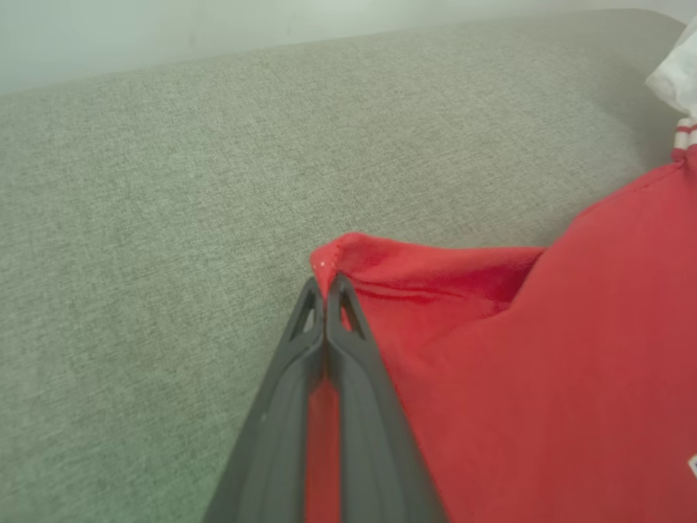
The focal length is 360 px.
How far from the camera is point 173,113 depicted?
0.177m

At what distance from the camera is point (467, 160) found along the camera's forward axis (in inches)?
7.87

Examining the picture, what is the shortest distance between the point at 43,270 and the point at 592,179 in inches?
11.01

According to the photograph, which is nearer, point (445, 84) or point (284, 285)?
point (284, 285)

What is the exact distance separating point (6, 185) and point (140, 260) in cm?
7.3

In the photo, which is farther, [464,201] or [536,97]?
[536,97]

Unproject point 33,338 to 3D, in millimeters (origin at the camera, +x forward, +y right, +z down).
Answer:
(105, -105, 26)

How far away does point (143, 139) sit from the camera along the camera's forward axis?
16.2cm

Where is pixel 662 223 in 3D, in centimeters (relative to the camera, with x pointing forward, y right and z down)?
(18.5, 16.0, -1.9)

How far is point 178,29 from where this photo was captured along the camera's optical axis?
31.5 cm

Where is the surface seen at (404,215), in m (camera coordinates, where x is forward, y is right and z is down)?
(0.168, 0.026, -0.021)

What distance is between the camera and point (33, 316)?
109 millimetres

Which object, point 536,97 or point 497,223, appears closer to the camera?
point 497,223

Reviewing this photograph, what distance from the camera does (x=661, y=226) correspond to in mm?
184

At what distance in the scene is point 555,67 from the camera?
0.294m

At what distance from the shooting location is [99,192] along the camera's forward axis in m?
0.140

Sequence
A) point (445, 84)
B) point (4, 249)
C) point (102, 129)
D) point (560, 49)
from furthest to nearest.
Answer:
point (560, 49), point (445, 84), point (102, 129), point (4, 249)

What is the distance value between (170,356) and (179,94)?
149mm

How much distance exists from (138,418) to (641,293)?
0.202 meters

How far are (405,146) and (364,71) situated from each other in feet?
0.251

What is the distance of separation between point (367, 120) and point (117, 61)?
26.7 cm

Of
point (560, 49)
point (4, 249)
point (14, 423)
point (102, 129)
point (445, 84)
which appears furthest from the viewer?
point (560, 49)

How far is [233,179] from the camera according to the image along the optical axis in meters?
0.158
